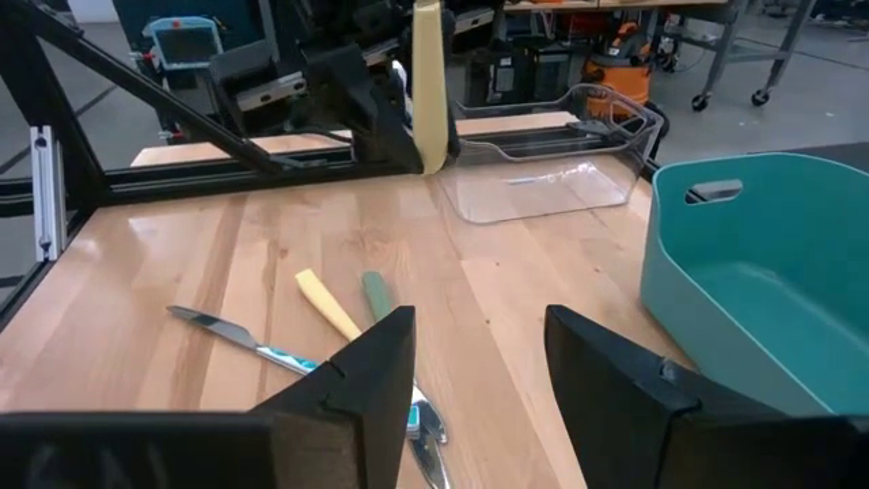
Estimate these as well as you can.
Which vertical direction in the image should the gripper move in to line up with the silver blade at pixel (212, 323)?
down

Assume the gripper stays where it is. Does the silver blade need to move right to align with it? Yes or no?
yes

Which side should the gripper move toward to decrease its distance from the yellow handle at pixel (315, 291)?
left

